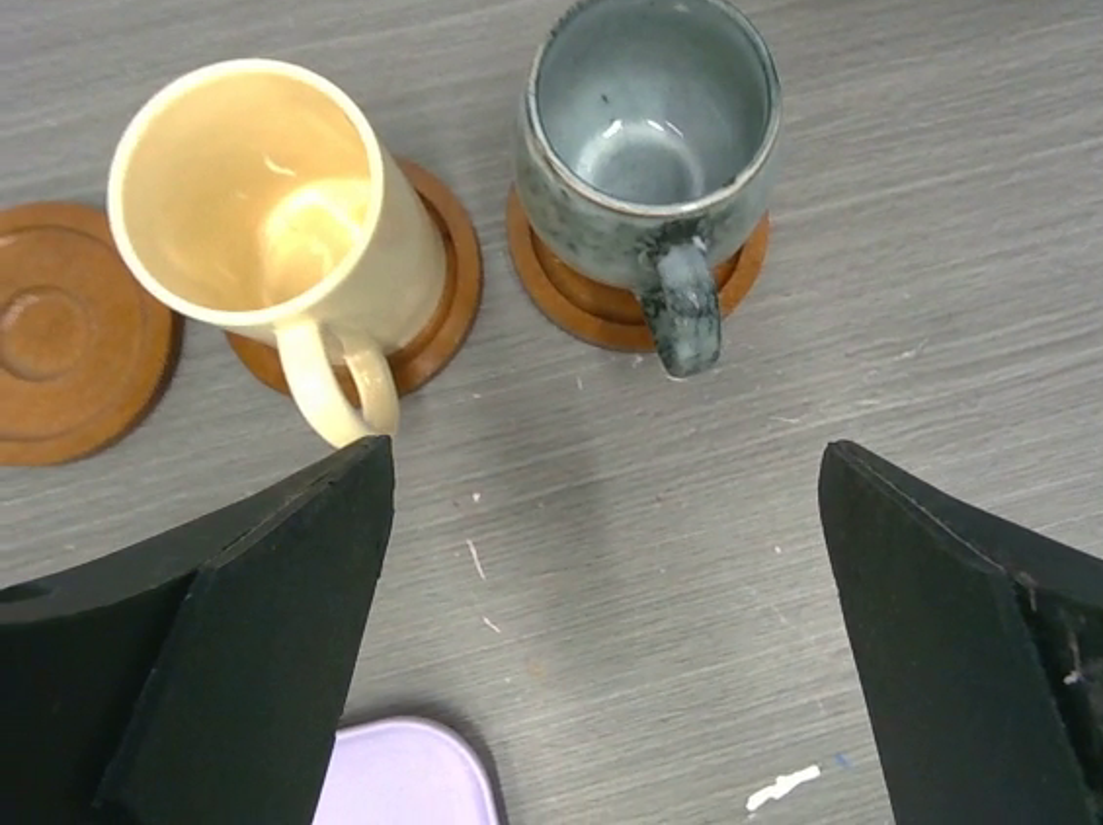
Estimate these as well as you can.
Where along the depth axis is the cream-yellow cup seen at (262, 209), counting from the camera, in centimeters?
Close to 29.7 cm.
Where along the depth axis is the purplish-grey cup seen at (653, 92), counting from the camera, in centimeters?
Close to 30.4 cm.
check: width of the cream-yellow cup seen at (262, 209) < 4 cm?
No.
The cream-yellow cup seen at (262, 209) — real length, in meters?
0.114 m.
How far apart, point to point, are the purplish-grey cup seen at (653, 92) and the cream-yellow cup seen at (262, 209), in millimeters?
About 160 mm.
